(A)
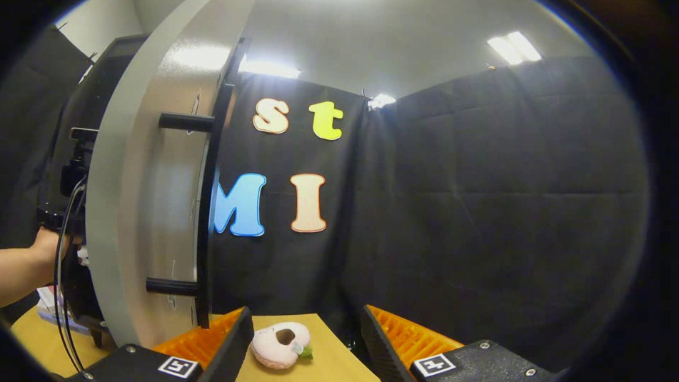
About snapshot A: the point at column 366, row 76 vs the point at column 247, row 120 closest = the point at column 247, row 120
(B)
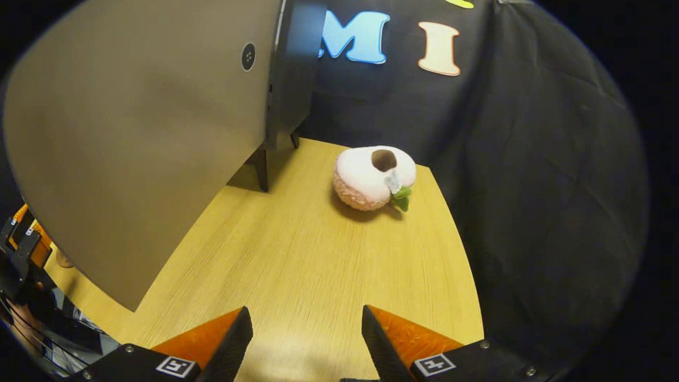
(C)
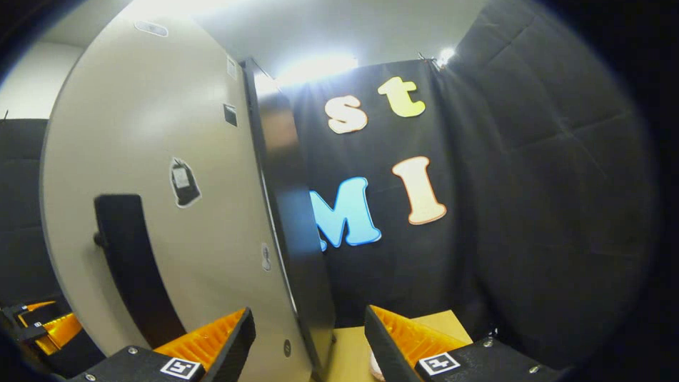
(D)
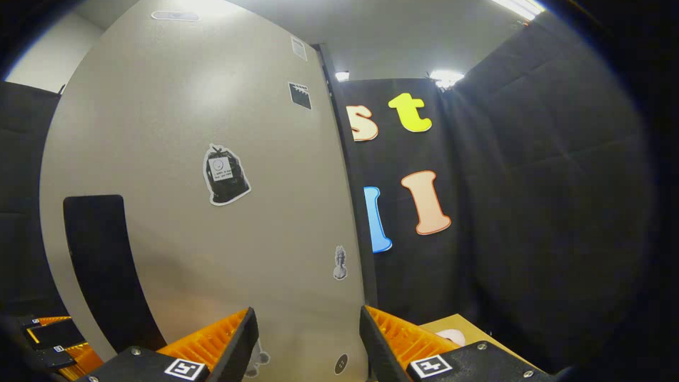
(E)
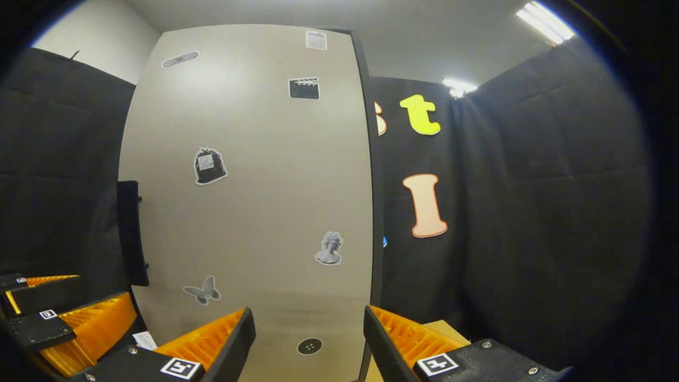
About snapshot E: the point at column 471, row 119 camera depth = 95.4 cm
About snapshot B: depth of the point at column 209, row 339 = 7.9 cm
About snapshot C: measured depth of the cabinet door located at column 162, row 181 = 16.1 cm
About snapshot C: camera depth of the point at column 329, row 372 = 43.0 cm
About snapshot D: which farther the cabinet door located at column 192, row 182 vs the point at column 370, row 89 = the point at column 370, row 89
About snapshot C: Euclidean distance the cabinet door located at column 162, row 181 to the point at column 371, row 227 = 78.5 cm
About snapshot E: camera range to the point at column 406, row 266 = 81.7 cm
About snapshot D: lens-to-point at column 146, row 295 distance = 8.2 cm
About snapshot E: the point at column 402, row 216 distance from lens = 88.5 cm
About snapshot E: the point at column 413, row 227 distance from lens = 87.3 cm
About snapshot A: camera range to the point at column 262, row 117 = 100.5 cm
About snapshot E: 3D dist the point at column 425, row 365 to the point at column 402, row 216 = 84.7 cm
